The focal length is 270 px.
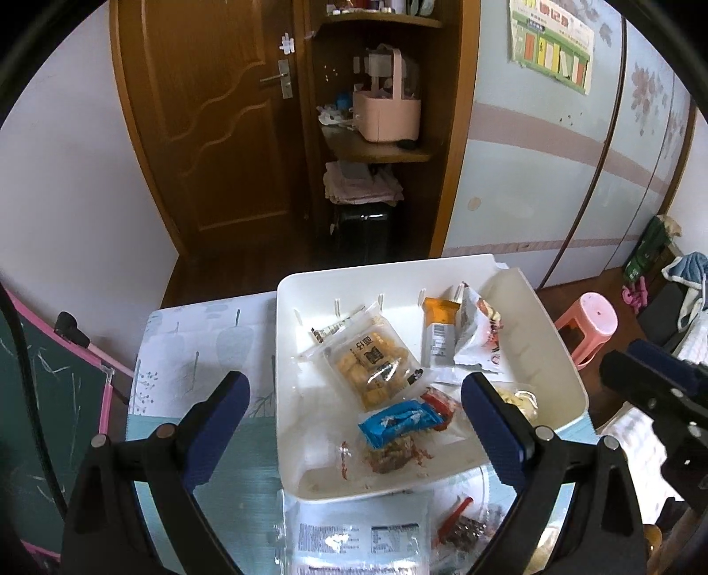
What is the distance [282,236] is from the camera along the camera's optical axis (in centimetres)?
150.3

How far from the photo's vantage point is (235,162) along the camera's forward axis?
111.5cm

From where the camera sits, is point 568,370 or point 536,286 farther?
point 536,286

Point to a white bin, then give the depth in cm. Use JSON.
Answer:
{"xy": [561, 353], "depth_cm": 24.2}

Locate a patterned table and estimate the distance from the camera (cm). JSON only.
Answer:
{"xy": [195, 353], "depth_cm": 34.7}

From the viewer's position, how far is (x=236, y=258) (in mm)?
1460

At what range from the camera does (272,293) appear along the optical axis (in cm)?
41.7

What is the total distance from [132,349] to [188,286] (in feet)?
1.773

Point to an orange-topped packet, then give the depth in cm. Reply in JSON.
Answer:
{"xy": [436, 336], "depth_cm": 33.8}

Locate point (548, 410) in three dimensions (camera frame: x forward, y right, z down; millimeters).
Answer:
(249, 242, 137)

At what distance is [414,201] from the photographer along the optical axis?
921 millimetres

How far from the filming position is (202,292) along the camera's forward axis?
130.0 cm

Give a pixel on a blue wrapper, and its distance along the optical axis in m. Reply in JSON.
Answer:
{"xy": [398, 422], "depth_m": 0.240}

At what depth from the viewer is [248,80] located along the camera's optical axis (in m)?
0.821

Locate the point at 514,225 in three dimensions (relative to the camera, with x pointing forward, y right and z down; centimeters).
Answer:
(89.1, 62.8, -28.7)

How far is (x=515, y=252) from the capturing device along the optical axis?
101.1cm

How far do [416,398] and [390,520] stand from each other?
134mm

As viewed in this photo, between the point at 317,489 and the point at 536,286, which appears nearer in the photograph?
the point at 317,489

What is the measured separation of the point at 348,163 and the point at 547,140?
83.1 centimetres

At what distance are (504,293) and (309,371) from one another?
0.956ft

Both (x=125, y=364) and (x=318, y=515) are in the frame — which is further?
(x=125, y=364)
